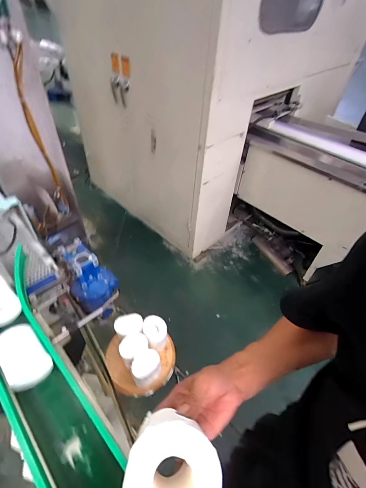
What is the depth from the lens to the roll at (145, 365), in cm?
99.7
